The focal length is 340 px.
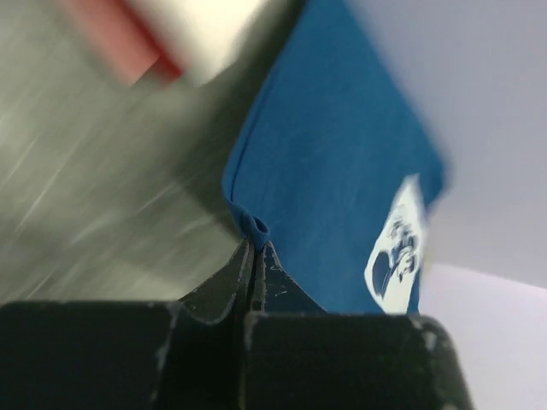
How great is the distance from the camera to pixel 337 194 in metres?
0.449

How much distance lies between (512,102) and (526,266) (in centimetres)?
53.0

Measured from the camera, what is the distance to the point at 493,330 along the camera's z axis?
837 millimetres

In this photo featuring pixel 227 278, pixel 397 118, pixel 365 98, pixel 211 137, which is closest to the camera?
pixel 227 278

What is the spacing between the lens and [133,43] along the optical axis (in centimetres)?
24.9

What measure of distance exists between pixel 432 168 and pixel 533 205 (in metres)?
0.189

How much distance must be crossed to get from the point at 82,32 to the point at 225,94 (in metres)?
0.148

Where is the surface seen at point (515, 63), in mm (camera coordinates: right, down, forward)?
(286, -168, 388)

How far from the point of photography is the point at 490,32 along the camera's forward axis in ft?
1.215

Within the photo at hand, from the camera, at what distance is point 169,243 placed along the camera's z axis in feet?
1.098

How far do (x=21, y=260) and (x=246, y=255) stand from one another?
21.6cm

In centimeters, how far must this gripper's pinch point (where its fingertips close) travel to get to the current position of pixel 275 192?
22.6

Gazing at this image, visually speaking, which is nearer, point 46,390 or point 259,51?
point 46,390

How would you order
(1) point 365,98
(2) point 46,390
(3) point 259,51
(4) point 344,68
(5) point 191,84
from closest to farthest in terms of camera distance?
(2) point 46,390
(5) point 191,84
(3) point 259,51
(4) point 344,68
(1) point 365,98

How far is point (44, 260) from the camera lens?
0.255m

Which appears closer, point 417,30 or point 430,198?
point 417,30

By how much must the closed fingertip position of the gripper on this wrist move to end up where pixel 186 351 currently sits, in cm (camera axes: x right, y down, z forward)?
(-0.5, 0.1, -10.7)

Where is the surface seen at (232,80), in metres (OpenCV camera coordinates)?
(-0.044, -0.138, 0.364)

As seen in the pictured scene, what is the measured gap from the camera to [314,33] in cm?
37.7

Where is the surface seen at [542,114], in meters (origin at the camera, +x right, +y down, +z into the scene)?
(0.350, -0.120, 0.429)

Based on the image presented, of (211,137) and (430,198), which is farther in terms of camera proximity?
(430,198)

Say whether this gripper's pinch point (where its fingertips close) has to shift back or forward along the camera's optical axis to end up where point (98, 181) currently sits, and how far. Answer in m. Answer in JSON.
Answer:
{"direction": "forward", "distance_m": 0.127}

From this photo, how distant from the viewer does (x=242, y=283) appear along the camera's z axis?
0.311 ft

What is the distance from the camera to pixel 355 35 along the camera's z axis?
42.0 centimetres

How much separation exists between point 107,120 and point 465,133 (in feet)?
1.634

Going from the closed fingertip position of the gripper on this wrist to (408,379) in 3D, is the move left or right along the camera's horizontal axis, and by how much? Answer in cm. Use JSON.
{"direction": "right", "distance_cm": 1.8}

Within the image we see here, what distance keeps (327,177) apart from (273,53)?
0.544 ft
